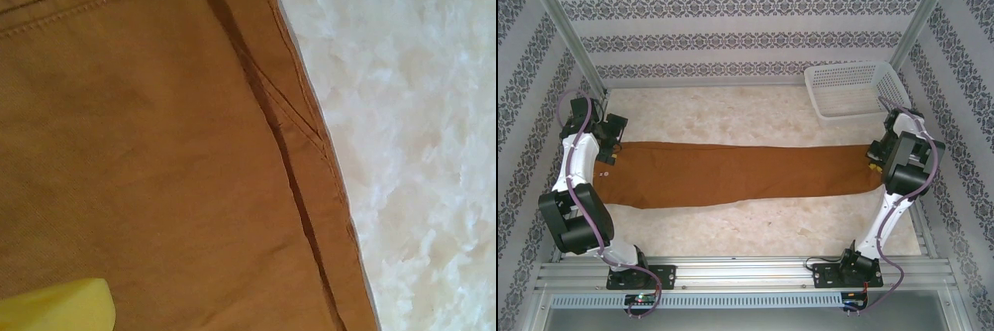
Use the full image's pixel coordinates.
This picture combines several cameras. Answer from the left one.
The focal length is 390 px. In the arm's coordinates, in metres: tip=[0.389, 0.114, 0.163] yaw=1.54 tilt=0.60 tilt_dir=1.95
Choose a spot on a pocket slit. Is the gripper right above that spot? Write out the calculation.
Pocket slit: at (44, 1)
Where the gripper would land: (167, 171)
Offset right in the image ≈ -0.047 m
Offset up in the image ≈ 0.084 m
Image right, in the arm's axes = (cos(yaw), sin(yaw)) = (cos(1.54), sin(1.54)) = (0.031, 1.000)
Image up, in the arm's axes = (-sin(yaw), cos(yaw)) = (-1.000, 0.031)
Move = offset right * image right + offset up * image up = -0.047 * (0.031, 1.000) + 0.084 * (-1.000, 0.031) = (-0.085, -0.044) m
New position = tip + move = (0.389, 0.114) + (-0.085, -0.044) = (0.304, 0.070) m
Length of the move = sqrt((-0.085)^2 + (-0.044)^2) = 0.096 m
Lined up (within 0.02 m)? 0.096 >= 0.02, so no
